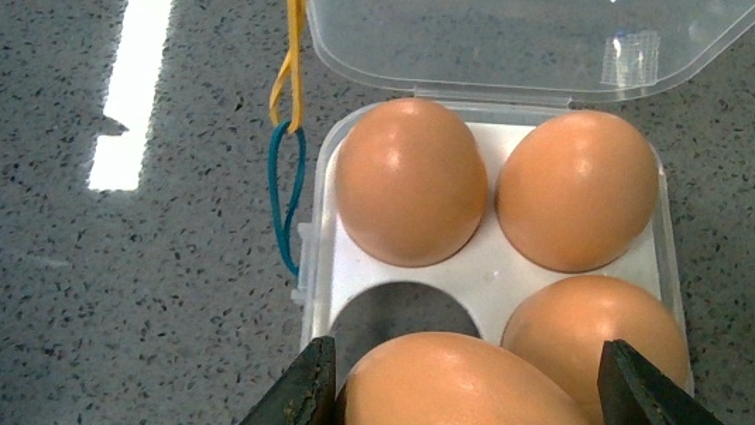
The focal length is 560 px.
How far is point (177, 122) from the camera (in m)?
0.202
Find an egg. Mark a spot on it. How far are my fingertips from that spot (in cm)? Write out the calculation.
Where the fingertips would meet: pixel (457, 359), depth ≈ 10.0 cm
Egg: pixel (409, 180), depth ≈ 13.6 cm
Ahead = object depth − fingertip depth = 13.6 − 10.0 = 3.6 cm
Right of the fingertips ≈ -0.9 cm
Down from the fingertips ≈ -3.5 cm
Straight-line distance = √(ahead² + right² + down²) = √(3.6² + (-0.9)² + (-3.5)²) = 5.1 cm
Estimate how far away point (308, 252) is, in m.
0.152
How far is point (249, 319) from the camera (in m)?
0.178
